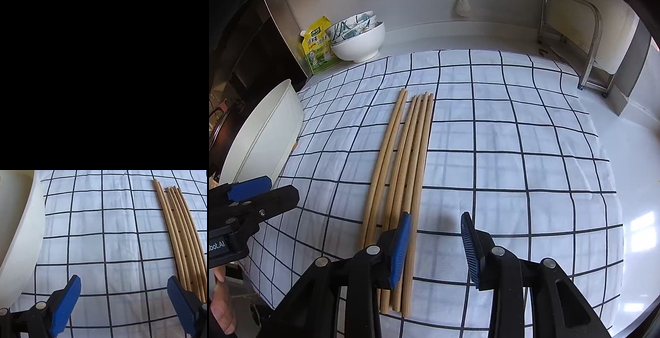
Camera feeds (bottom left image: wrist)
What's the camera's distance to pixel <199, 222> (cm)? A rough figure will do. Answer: 19 cm
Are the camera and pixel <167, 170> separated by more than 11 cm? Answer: yes
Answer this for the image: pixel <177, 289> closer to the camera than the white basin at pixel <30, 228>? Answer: yes
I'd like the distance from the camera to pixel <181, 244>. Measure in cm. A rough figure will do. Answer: 18 cm
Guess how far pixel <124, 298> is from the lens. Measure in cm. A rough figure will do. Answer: 16 cm
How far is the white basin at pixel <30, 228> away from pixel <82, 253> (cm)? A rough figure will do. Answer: 8 cm
